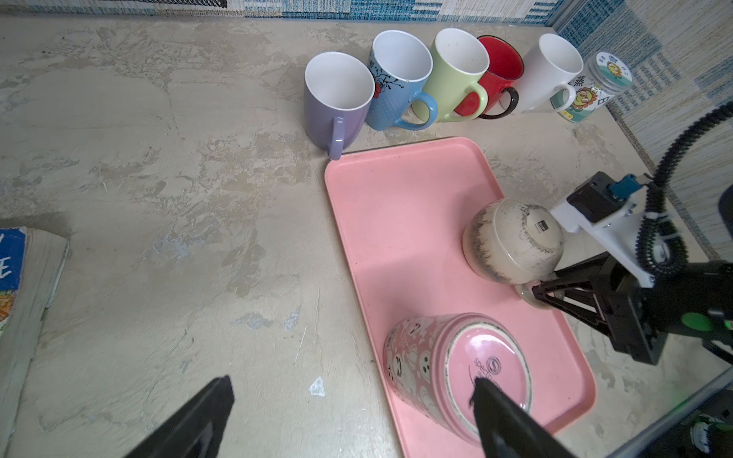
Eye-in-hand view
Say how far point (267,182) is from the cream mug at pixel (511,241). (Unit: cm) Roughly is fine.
about 31 centimetres
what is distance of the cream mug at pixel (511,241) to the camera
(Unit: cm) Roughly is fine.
about 29 centimetres
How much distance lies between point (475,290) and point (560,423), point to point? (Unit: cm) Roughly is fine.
about 17 centimetres
